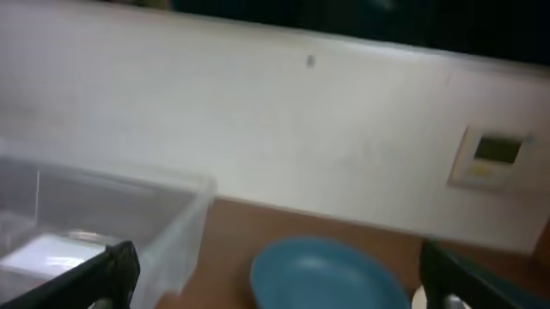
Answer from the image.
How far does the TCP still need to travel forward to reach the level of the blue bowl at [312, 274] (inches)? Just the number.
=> 9.4
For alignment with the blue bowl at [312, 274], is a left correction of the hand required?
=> No.
